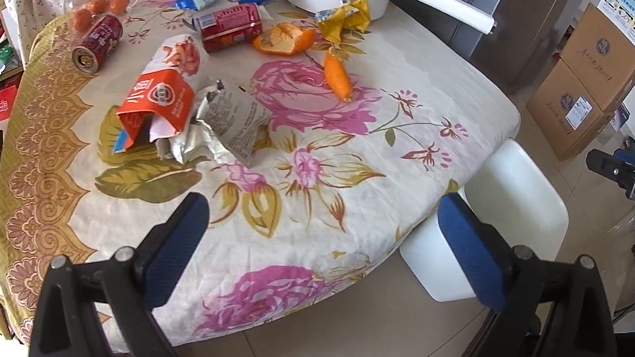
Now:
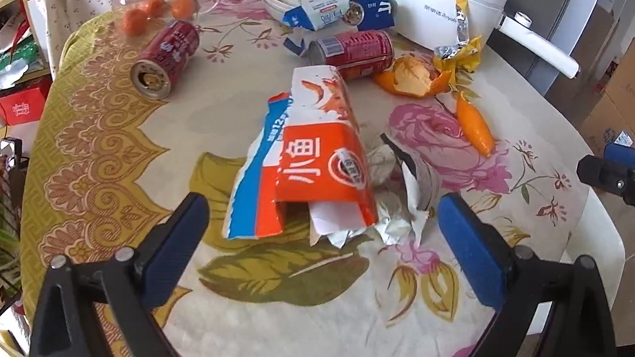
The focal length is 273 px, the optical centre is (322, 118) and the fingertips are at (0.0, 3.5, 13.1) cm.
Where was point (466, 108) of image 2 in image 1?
[329, 59]
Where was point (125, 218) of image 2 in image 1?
[61, 151]
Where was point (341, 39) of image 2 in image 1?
[215, 14]
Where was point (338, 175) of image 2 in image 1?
[151, 97]
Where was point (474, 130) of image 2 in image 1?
[333, 77]
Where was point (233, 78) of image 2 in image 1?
[144, 54]
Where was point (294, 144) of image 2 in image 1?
[139, 83]
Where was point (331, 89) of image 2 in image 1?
[178, 49]
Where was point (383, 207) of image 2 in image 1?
[205, 130]
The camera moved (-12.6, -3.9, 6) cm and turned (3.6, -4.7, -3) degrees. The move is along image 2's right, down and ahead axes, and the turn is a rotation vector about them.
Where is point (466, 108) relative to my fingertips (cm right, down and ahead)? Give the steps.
Same point in image 1: (329, 59)
Lens distortion: too large to triangulate
Depth ≈ 28.1 cm
Right of the camera ≈ 16.5 cm
Down from the camera ≈ -1.2 cm
From the fingertips = (right, down, depth) - fingertips = (16.5, -1.2, 28.1) - (0.0, 3.5, 13.1) = (16.5, -4.7, 15.0) cm
Would closing now pinch that exact spot? no
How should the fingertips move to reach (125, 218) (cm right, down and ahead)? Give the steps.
Same point in image 1: (61, 151)
Lens distortion: too large to triangulate
Depth ≈ 15.2 cm
Right of the camera ≈ -14.5 cm
Down from the camera ≈ 7.3 cm
From the fingertips = (right, down, depth) - fingertips = (-14.5, 7.3, 15.2) - (0.0, 3.5, 13.1) = (-14.5, 3.8, 2.1) cm
Would closing now pinch that exact spot? no
